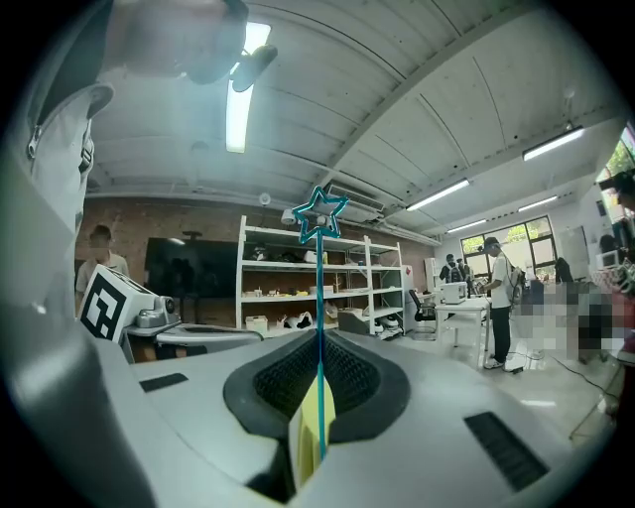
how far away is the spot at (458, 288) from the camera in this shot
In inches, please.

61.8

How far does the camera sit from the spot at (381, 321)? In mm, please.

3038

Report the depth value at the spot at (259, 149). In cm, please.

159.8

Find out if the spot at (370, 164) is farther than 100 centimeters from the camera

yes

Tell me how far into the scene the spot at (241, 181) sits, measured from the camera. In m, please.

2.386

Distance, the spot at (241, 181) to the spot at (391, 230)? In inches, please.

151.3

